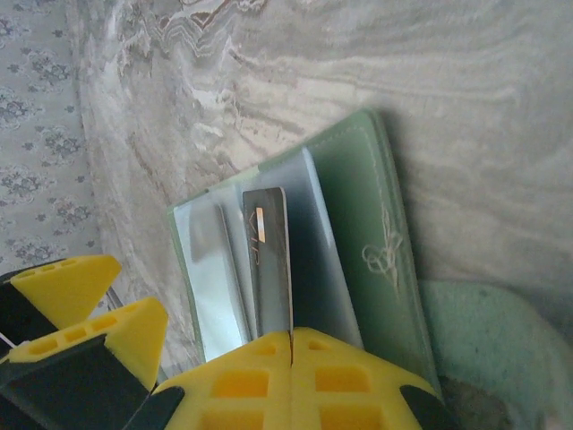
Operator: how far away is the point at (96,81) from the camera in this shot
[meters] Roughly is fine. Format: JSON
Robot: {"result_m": 0.39}
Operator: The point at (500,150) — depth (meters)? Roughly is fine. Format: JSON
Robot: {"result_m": 0.06}
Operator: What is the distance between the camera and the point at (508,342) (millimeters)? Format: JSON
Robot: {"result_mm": 66}
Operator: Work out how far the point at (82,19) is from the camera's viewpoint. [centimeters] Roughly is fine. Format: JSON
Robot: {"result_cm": 40}
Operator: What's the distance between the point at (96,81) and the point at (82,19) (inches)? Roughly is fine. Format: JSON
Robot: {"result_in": 3}
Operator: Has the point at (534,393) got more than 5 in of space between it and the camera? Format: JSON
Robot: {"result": false}
